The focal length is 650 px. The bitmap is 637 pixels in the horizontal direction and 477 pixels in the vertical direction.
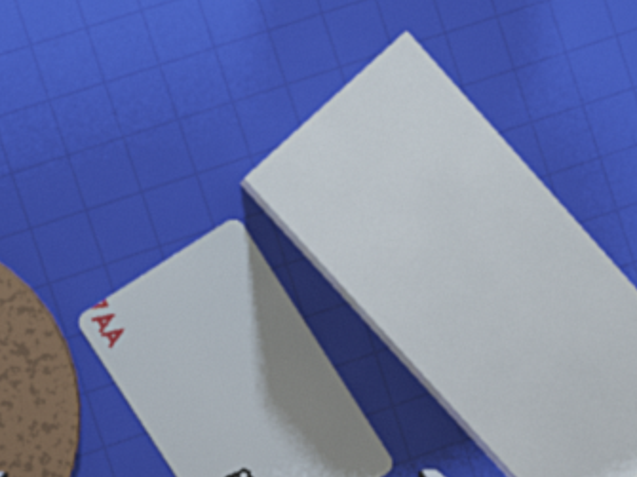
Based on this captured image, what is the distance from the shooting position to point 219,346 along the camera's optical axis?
18.5cm

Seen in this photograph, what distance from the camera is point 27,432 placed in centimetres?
17.5

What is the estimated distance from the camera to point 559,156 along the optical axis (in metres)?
0.20

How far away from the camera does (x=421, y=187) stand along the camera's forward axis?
15.5cm

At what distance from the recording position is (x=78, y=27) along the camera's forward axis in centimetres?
17.5

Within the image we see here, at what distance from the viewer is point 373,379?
194 millimetres

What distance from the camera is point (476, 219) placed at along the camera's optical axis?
15.8 centimetres

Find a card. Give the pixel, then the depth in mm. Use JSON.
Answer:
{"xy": [236, 392], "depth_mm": 187}

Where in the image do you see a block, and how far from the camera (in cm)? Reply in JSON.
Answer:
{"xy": [483, 286], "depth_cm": 15.9}

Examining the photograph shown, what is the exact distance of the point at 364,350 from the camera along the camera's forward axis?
0.19 meters

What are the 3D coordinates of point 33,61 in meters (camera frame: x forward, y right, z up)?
(0.174, -0.081, 0.050)
